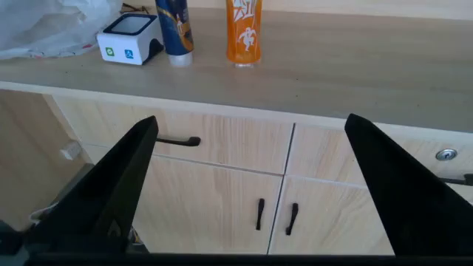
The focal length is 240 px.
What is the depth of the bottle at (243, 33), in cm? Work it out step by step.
True size ≈ 5.4 cm
Edges: (228, 33), (259, 33)
Size in pixels = 259 − 228 = 31 px
Distance = focal length × true size / size in pixels = 240 × 5.4 / 31 = 41.8 cm
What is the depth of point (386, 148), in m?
0.094
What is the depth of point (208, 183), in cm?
56.6
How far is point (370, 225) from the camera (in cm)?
59.0
